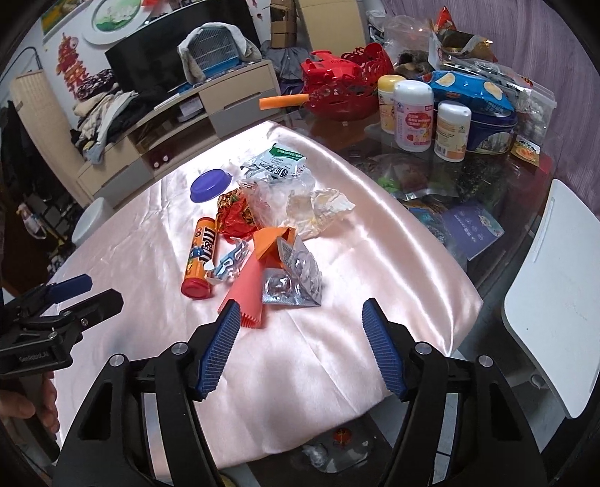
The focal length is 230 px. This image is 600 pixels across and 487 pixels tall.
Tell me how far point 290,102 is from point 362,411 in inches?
17.78

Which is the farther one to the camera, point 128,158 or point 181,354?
point 128,158

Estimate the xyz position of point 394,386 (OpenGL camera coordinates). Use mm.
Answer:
(33, -48, -64)

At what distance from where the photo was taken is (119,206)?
1.237m

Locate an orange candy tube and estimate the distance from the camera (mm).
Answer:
(200, 256), 227 mm

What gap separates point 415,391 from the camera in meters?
0.054

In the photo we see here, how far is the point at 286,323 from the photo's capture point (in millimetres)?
189

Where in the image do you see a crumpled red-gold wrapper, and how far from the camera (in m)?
(236, 215), 0.241 m

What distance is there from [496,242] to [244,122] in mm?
1485

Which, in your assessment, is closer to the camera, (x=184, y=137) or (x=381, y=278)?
(x=381, y=278)

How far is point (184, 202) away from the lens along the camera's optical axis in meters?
0.349

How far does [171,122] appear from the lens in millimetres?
1228

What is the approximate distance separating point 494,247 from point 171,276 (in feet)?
1.744

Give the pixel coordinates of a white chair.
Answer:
(551, 299)

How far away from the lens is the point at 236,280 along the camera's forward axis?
0.196 meters

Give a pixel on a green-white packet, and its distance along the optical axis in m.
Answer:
(279, 160), 0.315 m

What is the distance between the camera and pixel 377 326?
3.52 inches

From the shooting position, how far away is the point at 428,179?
1.145 feet

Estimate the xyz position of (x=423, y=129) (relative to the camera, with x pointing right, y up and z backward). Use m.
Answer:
(0.175, 0.166, -0.263)

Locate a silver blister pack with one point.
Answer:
(293, 279)

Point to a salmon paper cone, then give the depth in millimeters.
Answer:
[246, 295], 181 millimeters

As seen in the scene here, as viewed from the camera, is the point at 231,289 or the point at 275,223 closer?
the point at 231,289

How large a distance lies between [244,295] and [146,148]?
4.887 ft
